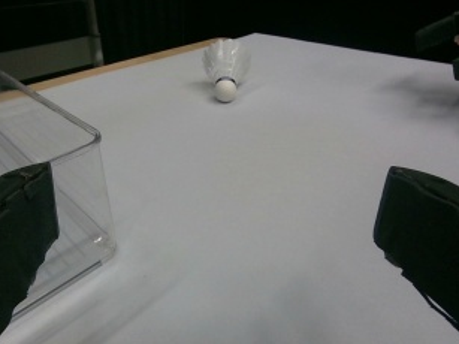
gripper opening for the shuttlecock at 225,69 - 6.1 centimetres
